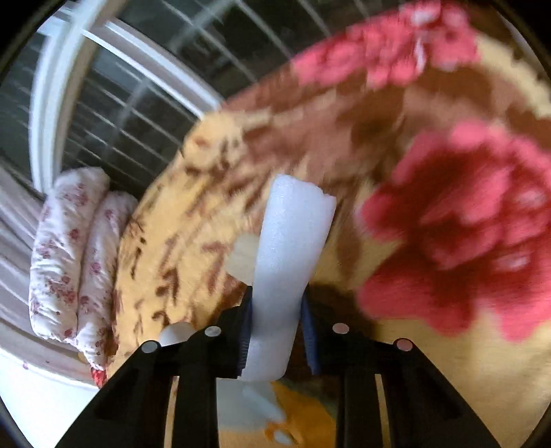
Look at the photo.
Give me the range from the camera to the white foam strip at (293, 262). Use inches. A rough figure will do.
4
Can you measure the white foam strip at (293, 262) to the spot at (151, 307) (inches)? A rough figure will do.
11
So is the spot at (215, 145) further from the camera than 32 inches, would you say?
Nope.
